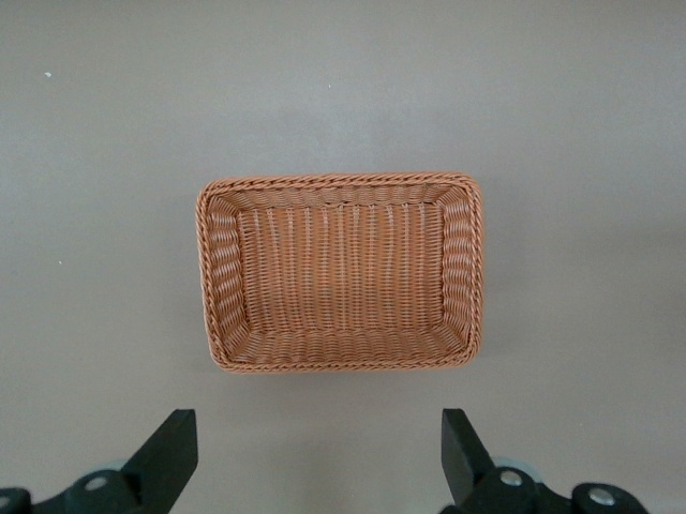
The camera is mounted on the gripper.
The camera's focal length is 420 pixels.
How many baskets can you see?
I can see one basket.
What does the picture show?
It shows an empty, woven brown basket on a plain grey surface, with my two dark gripper fingers at the bottom edge.
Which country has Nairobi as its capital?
Nairobi is the capital of Kenya.
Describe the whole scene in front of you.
I'm looking down at a rectangular, orange-brown woven basket with a braided rim, and there is nothing inside it. It sits on a smooth grey surface with a few tiny white specks. The black fingers of my gripper reach in from the bottom left and bottom right.
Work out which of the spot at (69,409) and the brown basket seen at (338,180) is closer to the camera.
the brown basket seen at (338,180)
